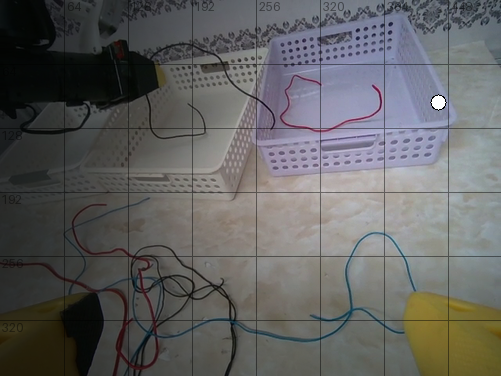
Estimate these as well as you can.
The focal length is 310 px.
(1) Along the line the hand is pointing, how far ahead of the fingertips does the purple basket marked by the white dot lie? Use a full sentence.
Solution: Looking down the gripper's axis, the fingertips are behind the purple basket marked by the white dot by 341mm.
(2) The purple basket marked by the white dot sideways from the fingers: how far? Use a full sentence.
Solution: The side offset from the fingertips to the purple basket marked by the white dot works out to 247mm to the right.
